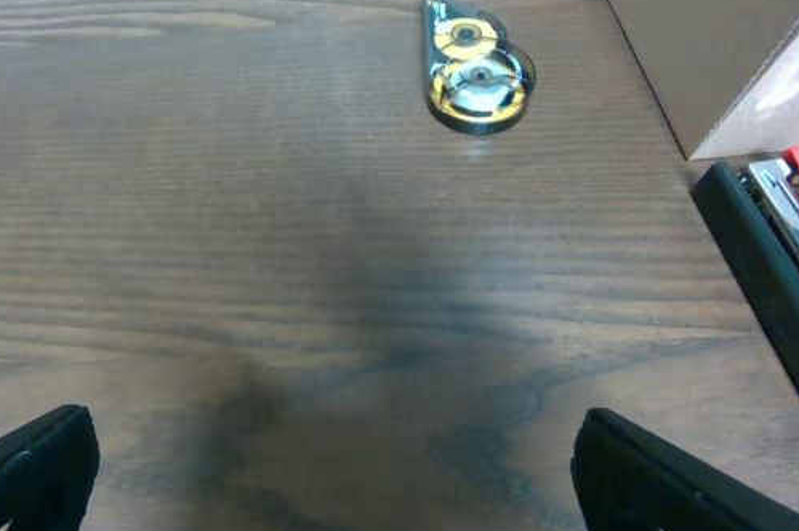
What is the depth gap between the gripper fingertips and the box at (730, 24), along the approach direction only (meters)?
Something like 0.135 m.
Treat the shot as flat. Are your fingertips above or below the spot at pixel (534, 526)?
The fingertips appear above the spot at pixel (534, 526) in the shot.
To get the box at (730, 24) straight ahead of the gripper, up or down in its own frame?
It's up in the gripper's frame.
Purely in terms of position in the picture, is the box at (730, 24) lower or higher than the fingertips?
The box at (730, 24) is higher in the picture.
